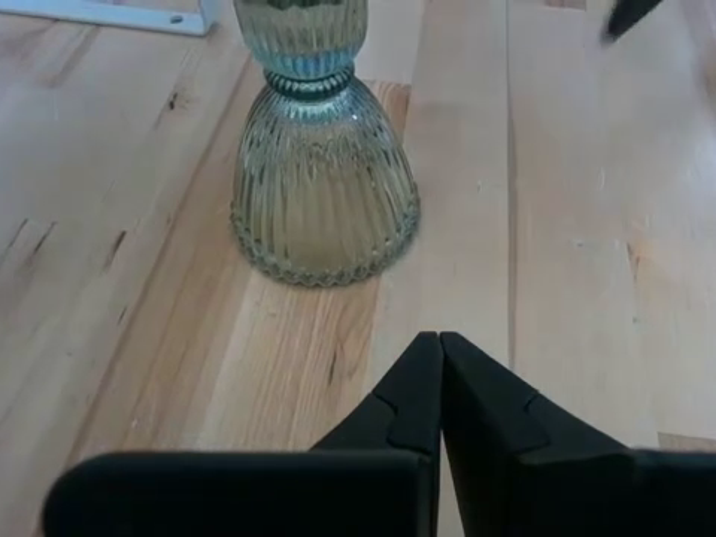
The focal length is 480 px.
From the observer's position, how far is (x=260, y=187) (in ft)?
0.557

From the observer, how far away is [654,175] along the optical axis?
0.647 ft

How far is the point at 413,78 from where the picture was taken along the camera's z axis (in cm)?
23.6

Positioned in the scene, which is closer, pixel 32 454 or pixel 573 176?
pixel 32 454

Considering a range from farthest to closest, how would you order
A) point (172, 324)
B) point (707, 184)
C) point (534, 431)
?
point (707, 184)
point (172, 324)
point (534, 431)

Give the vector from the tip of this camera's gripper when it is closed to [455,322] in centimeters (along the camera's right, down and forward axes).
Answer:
(1.4, -0.2, 5.5)

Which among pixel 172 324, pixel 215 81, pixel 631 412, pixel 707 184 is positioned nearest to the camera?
pixel 631 412

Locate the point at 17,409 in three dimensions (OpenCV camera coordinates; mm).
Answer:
(-102, 43, 153)

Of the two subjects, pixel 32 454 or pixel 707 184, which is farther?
pixel 707 184

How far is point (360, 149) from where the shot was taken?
16.6cm

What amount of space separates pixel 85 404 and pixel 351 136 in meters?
0.118

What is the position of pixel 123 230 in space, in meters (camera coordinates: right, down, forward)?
(-0.088, -0.014, 0.189)

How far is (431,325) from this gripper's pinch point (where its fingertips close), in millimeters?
55

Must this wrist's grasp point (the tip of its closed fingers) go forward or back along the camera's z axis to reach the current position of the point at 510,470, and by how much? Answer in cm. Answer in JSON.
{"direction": "back", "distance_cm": 5.0}

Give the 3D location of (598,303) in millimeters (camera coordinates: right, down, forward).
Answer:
(86, 12, 165)

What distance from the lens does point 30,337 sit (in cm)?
16.6

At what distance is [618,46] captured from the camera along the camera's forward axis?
9.79 inches

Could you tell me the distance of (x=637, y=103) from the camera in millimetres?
223

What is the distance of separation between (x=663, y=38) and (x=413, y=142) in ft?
0.546

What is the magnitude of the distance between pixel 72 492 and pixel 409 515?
2.5 cm

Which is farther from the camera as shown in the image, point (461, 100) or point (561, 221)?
point (461, 100)

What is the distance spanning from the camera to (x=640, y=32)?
0.840 ft

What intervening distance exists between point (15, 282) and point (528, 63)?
244 mm

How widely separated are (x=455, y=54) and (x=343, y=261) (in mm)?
140

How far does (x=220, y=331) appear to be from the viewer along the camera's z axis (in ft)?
0.540

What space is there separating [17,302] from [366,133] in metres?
0.133

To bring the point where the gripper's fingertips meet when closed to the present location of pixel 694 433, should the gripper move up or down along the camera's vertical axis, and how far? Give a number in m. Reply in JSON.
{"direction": "down", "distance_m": 0.031}
